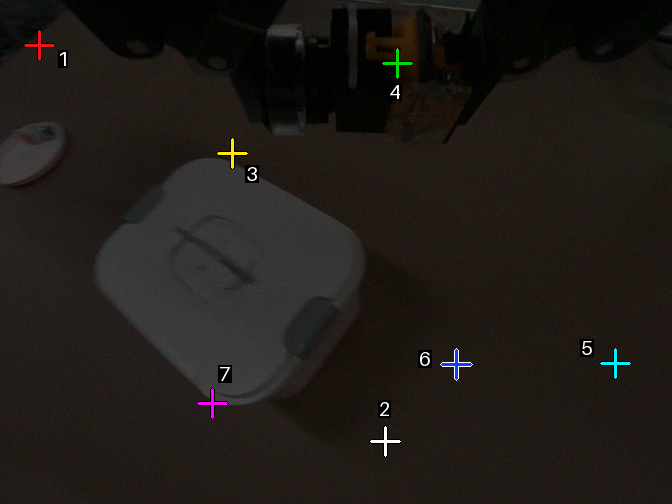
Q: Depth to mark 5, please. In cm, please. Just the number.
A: 47.9
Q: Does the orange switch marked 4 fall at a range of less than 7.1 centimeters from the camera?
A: no
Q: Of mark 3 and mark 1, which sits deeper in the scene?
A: mark 1
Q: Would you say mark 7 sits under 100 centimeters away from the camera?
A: yes
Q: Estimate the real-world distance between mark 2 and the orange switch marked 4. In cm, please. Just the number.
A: 47.8
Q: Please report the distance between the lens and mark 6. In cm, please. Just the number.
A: 52.0
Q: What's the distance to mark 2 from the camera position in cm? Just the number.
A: 49.5
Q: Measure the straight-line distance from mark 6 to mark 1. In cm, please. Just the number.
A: 146.6
